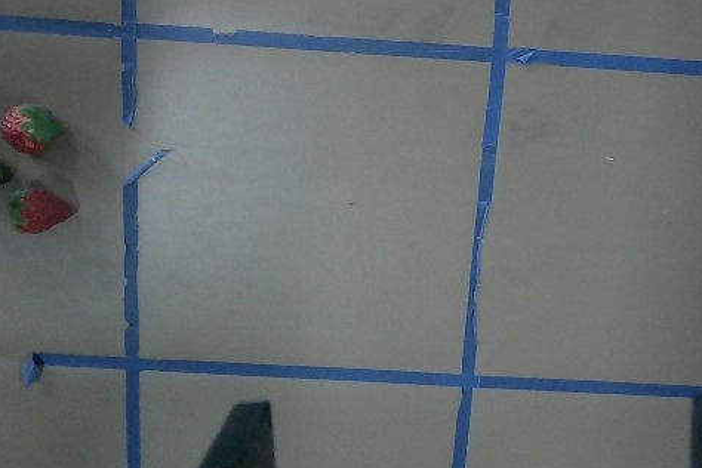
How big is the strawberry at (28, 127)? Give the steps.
Actual size ≈ 3.1 cm
Opposite edges: (11, 144), (48, 108)
Apparent size = √((48 − 11)² + (144 − 108)²) = 52 px
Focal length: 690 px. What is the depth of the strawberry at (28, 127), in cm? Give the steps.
Distance = focal length × actual size / apparent size = 690 × 3.1 / 52 = 41.1 cm
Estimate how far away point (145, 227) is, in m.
0.474
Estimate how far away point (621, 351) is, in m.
0.502
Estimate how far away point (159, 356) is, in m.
0.494
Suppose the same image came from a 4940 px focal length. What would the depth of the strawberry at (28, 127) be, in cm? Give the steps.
Distance = focal length × actual size / apparent size = 4940 × 3.1 / 52 = 294.5 cm
